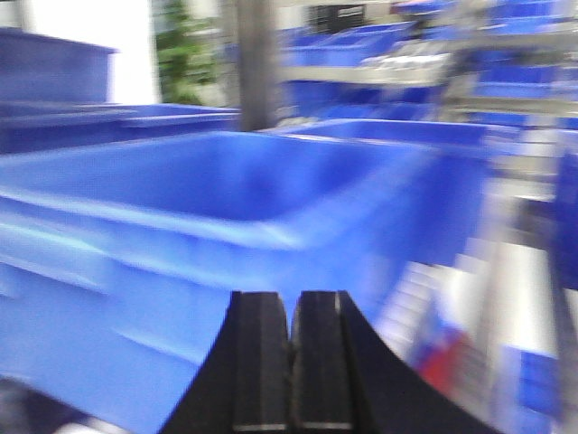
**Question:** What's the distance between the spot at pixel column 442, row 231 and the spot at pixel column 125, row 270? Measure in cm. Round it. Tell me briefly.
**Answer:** Roughly 45 centimetres.

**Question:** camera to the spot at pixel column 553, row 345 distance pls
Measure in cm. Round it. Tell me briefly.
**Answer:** 50 centimetres.

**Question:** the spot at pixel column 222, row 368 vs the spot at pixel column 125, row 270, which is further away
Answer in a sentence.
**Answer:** The farther one is the spot at pixel column 125, row 270.

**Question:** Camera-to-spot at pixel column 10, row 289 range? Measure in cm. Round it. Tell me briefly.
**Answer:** 33 centimetres or so.

